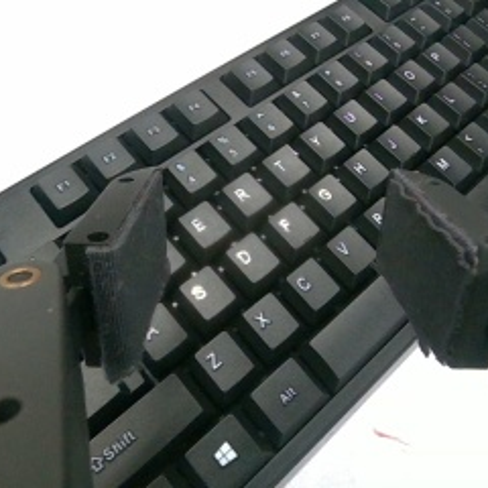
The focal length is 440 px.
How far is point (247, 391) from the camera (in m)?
0.131
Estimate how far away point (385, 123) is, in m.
0.177
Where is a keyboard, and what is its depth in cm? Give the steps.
Location: (476, 92)
Endpoints: (236, 57), (406, 349)
Size in pixels = sqrt((406 - 236)**2 + (349 - 57)**2) = 338 px
Physical size ~ 13.1 cm
Depth = focal length * physical size / size in pixels = 440 * 13.1 / 338 = 17.1 cm
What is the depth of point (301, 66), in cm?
18.2
